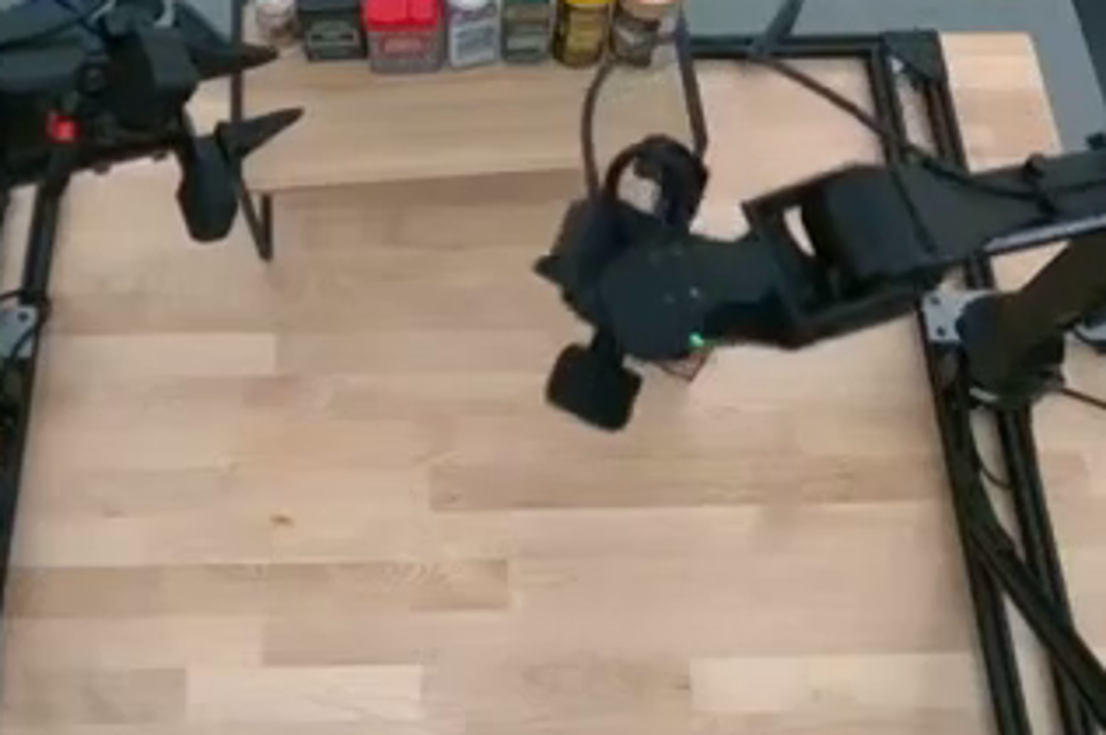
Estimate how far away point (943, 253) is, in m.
0.557
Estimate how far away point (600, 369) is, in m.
0.666
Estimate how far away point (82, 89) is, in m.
0.730
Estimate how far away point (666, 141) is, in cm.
70.4
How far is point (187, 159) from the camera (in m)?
0.758
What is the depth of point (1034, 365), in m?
0.889
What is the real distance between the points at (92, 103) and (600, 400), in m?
0.378
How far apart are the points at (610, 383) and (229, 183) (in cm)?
27.9
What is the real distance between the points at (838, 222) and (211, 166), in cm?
39.5
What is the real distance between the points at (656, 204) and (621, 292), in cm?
15.1
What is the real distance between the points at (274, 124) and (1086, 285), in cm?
57.6
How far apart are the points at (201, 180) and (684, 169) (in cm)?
31.2
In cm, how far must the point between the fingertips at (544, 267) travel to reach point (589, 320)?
7.9
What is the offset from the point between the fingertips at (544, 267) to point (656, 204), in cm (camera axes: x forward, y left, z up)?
-5.1, -6.8, 4.3
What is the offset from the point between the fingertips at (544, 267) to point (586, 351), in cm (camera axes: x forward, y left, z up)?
-10.2, -1.8, -4.5
